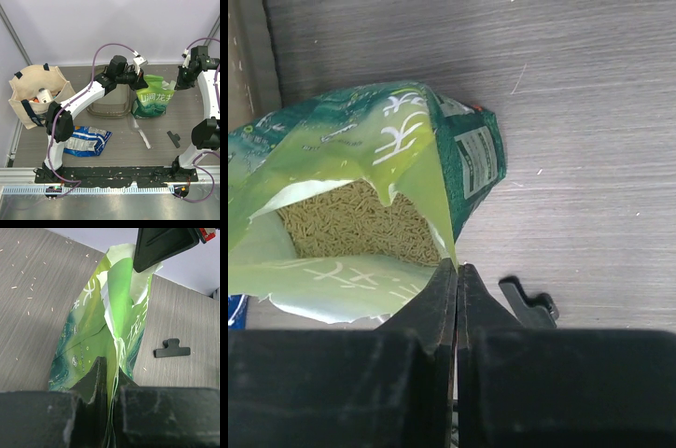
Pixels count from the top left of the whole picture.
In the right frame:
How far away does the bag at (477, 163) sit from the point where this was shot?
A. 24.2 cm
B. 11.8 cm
A
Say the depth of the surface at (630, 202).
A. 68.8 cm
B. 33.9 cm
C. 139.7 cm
B
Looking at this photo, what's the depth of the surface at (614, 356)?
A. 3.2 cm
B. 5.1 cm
A
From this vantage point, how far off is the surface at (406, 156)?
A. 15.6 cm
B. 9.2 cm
A
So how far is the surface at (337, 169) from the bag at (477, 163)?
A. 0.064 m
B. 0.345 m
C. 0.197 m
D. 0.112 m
D
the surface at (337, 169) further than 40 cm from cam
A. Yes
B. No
B
